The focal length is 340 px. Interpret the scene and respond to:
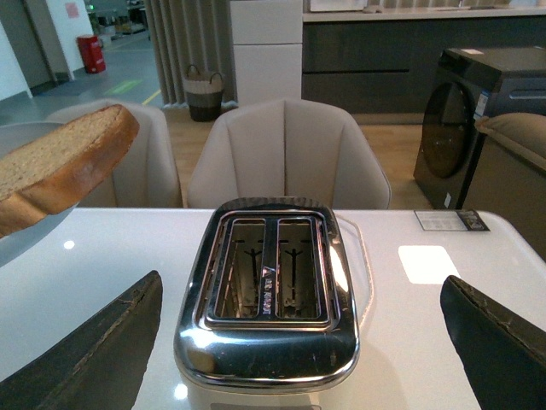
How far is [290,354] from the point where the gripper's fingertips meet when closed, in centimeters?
17.8

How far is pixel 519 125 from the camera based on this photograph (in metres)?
1.343

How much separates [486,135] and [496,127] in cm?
11.5

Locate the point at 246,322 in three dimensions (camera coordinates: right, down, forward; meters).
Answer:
(-0.021, 0.094, 0.280)

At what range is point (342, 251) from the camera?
13.98 inches

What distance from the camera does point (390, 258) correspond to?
63.4 cm

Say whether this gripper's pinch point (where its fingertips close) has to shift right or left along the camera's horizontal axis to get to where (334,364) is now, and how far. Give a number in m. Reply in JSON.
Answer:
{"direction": "right", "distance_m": 0.038}

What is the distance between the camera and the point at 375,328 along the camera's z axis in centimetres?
50.1

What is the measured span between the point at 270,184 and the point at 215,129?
202mm

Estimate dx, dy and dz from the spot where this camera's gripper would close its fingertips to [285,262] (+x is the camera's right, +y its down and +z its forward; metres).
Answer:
(0.008, 0.047, 0.340)

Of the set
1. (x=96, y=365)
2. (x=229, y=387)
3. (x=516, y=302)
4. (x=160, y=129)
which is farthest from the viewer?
(x=160, y=129)

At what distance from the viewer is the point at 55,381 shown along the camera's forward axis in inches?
2.38

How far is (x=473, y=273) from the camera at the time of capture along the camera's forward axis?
0.600 m

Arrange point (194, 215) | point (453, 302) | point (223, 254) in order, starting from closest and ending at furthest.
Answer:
point (453, 302) < point (223, 254) < point (194, 215)

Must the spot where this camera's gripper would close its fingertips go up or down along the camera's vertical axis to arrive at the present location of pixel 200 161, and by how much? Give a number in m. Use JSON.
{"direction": "up", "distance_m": 0.141}

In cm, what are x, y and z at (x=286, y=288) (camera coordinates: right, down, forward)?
(1.8, 10.9, 46.8)

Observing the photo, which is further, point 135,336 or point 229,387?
point 229,387

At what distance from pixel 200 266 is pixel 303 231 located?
0.133m

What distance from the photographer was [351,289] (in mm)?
311

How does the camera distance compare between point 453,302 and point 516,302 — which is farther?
point 516,302

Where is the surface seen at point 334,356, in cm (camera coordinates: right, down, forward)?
(4.7, 11.2, 25.6)

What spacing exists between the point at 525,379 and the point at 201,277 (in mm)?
287

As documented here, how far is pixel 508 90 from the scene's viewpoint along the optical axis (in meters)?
1.479

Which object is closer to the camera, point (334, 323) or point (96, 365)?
point (96, 365)

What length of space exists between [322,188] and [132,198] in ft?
1.769

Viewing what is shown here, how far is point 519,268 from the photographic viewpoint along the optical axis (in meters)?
0.611

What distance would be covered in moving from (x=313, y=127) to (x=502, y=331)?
846mm
